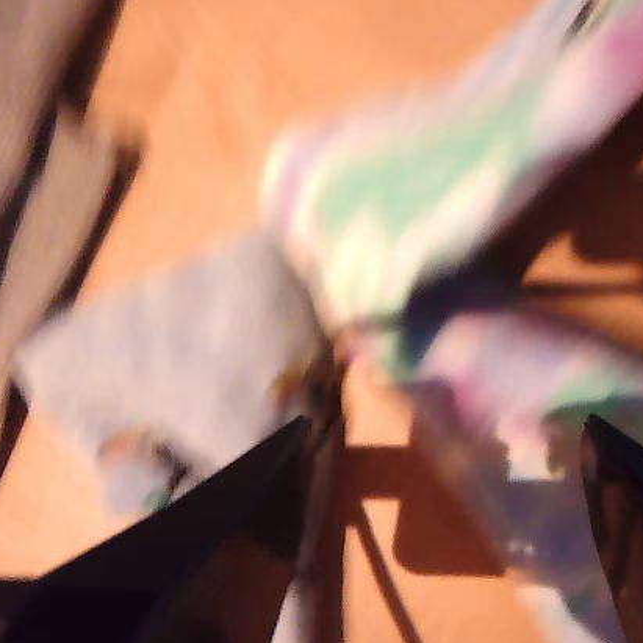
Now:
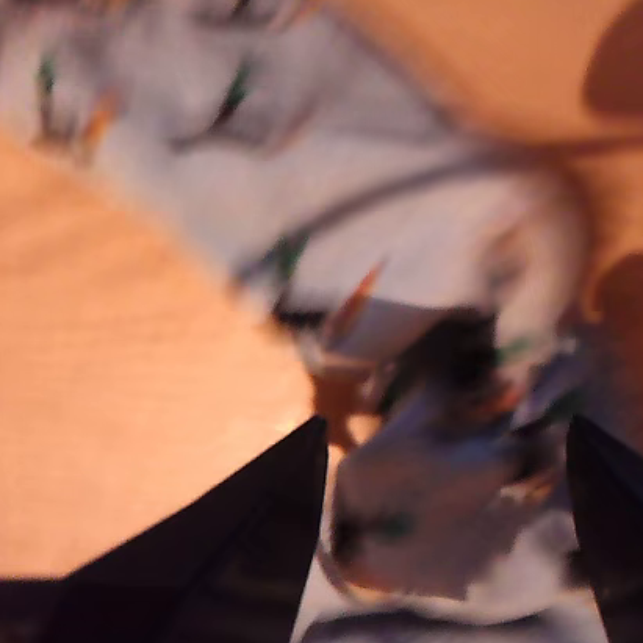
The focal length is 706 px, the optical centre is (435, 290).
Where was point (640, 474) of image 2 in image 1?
on the gripper
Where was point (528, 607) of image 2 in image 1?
out of view
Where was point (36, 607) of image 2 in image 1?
on the gripper
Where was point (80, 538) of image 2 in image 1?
out of view
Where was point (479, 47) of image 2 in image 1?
out of view
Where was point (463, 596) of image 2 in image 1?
out of view
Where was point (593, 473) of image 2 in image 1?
on the gripper
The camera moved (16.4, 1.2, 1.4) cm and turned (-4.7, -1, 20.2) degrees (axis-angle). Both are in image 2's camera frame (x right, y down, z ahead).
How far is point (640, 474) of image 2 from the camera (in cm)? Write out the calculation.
Same point in image 1: it moves with the camera, so can't triangulate
Depth by eye ≈ 10.5 cm
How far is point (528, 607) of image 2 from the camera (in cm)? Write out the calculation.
Same point in image 1: out of view, so can't triangulate
Depth by eye ≈ 15.0 cm
